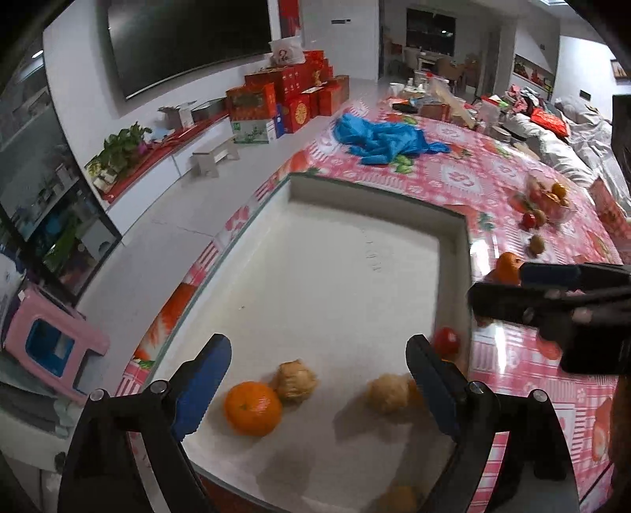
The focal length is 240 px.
The 3D distance between the spot at (400, 424) and the white tray near (453, 252) comes to 181 mm.
The 3D distance between the spot at (316, 99) and the spot at (210, 301) comes to 2385 mm.
The 3D distance between the spot at (239, 144) and the spot at (118, 275) comes to 1349 mm.
The 3D distance between the spot at (130, 365) and the spot at (363, 355) comes to 188 mm.
